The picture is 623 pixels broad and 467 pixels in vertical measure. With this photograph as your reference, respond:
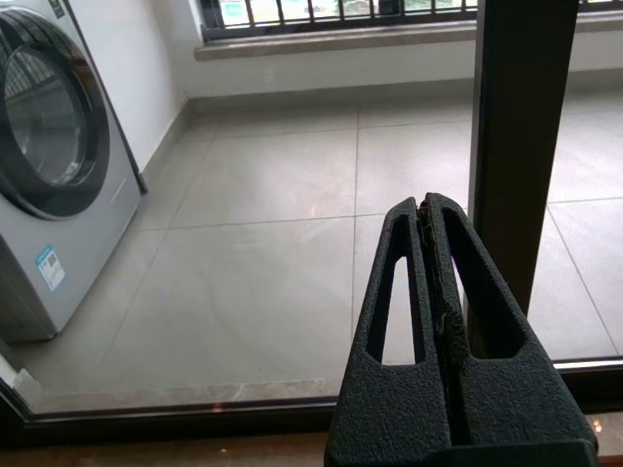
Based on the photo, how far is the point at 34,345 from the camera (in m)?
1.385

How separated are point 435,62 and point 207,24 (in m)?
1.022

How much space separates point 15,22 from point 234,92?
116.3 cm

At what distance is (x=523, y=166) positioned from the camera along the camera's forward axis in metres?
0.580

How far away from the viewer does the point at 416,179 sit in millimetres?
1680

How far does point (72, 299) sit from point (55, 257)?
0.434ft

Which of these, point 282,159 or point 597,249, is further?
point 282,159

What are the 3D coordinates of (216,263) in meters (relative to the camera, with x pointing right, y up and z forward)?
(-0.275, -0.088, 1.519)

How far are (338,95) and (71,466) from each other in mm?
1714

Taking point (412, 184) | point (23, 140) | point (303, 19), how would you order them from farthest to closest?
point (303, 19) > point (412, 184) > point (23, 140)

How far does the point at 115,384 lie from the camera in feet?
4.105

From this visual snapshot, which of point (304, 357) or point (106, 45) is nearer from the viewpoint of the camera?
point (304, 357)

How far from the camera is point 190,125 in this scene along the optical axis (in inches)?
86.15

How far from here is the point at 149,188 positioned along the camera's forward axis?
6.139 ft

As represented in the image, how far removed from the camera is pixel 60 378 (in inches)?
50.74

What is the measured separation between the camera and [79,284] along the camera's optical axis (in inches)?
55.62

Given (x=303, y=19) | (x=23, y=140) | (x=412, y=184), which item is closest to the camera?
(x=23, y=140)

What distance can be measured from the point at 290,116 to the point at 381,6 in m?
0.666

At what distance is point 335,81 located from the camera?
86.67 inches

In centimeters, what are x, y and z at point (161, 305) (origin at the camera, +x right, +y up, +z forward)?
(-40.4, -19.8, 142.7)

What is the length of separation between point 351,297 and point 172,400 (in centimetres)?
49.7

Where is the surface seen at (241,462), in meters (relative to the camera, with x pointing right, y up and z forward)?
(-0.130, -0.439, 0.975)

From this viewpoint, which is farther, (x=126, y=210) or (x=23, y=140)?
(x=126, y=210)
